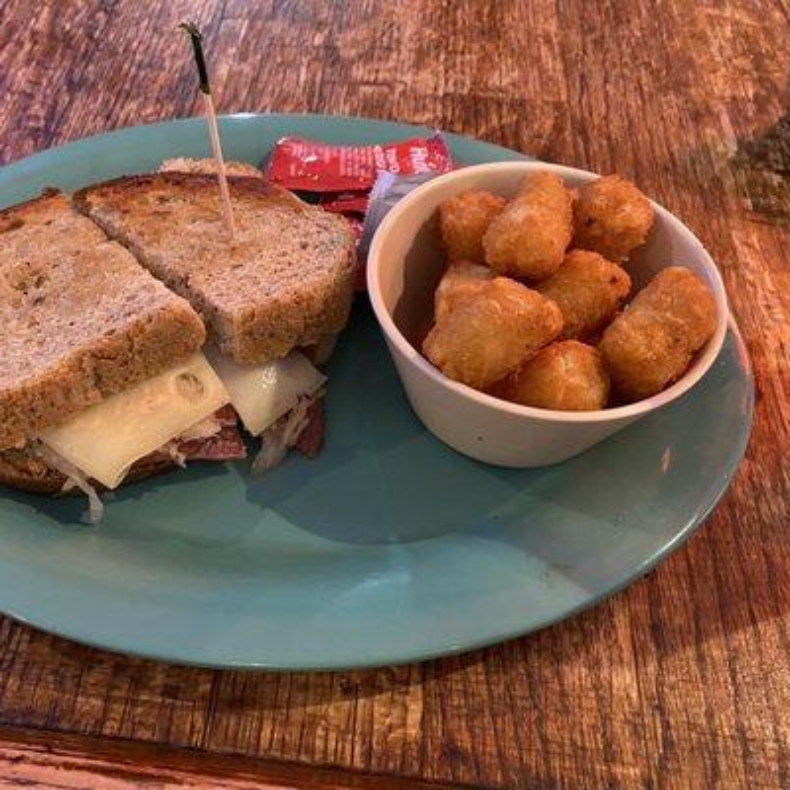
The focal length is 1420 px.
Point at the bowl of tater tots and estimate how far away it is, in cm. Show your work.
Location: (542, 309)
Opposite edges: (368, 289), (723, 324)
Size in the image = sqrt((723 - 368)**2 + (324 - 289)**2) = 357 px
Actual size ~ 11.0 cm
Depth = focal length * actual size / size in the image = 1420 * 11.0 / 357 = 43.8 cm
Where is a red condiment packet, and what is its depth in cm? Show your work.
Location: (352, 162)
Opposite edges: (265, 168), (451, 155)
Size in the image = sqrt((451 - 265)**2 + (168 - 155)**2) = 186 px
Actual size ~ 7.1 cm
Depth = focal length * actual size / size in the image = 1420 * 7.1 / 186 = 54.2 cm
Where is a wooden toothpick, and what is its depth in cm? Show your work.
Location: (212, 127)
Opposite edges: (192, 22), (234, 239)
Size in the image = sqrt((234 - 192)**2 + (239 - 22)**2) = 221 px
Actual size ~ 6.6 cm
Depth = focal length * actual size / size in the image = 1420 * 6.6 / 221 = 42.4 cm
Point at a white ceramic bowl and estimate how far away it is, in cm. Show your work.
Location: (471, 407)
Opposite edges: (368, 281), (692, 384)
Size in the image = sqrt((692 - 368)**2 + (384 - 281)**2) = 340 px
Actual size ~ 10.9 cm
Depth = focal length * actual size / size in the image = 1420 * 10.9 / 340 = 45.5 cm
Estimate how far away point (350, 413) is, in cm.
48.5
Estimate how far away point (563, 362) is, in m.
0.42
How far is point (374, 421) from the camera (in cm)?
48.1
